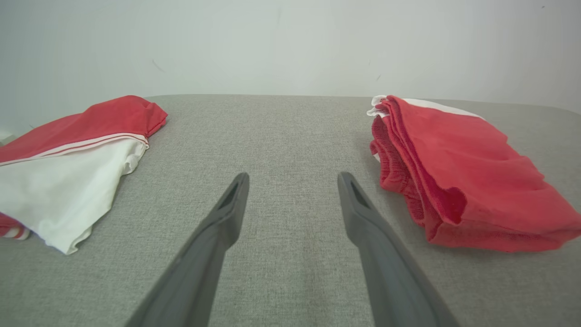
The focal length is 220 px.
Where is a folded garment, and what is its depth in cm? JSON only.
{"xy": [458, 172], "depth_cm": 17.4}
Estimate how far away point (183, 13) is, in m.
0.492
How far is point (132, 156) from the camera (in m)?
0.243
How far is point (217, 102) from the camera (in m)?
0.391
